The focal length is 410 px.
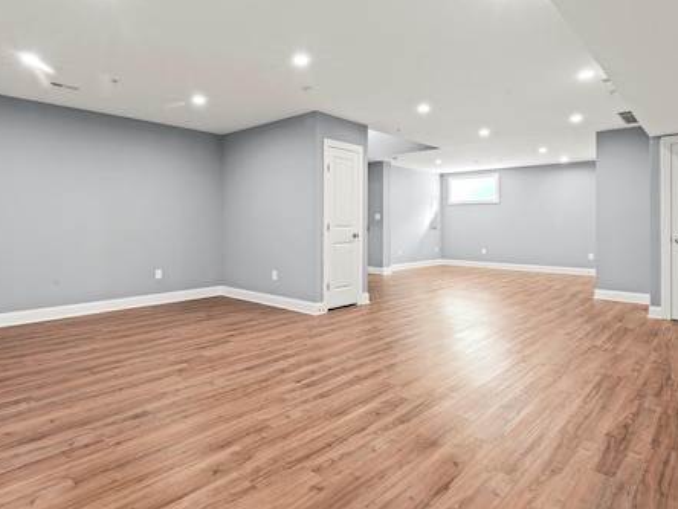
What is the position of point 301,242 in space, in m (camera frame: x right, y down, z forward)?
(-0.51, -0.17, 5.34)

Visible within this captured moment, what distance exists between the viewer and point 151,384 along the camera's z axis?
289cm

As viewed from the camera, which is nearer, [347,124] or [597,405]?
[597,405]

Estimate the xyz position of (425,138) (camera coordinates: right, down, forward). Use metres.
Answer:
(1.42, -1.98, 6.94)

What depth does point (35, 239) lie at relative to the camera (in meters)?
4.56

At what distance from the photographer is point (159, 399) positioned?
2644mm

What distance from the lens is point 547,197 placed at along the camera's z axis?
9.98 metres

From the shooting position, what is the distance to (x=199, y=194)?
20.2 feet

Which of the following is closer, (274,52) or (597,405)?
(597,405)

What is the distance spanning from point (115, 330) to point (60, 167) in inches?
85.9

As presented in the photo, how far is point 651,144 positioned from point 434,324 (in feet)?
11.7

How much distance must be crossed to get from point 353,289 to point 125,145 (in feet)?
12.1

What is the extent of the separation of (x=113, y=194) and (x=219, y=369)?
332 cm

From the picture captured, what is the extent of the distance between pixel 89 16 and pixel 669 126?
5.77 m

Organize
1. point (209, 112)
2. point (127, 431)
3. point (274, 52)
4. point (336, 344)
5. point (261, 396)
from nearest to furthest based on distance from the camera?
point (127, 431), point (261, 396), point (274, 52), point (336, 344), point (209, 112)

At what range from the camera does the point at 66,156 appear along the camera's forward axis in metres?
4.75

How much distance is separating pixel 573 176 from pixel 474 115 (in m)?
5.41

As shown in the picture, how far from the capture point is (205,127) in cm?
590

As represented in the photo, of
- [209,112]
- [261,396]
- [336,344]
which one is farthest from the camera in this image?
[209,112]

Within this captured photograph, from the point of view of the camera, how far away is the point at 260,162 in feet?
19.1

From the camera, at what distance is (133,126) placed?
17.6 feet

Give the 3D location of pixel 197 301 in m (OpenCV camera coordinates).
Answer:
(-2.10, 0.68, 5.97)

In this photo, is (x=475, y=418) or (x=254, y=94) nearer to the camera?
(x=475, y=418)
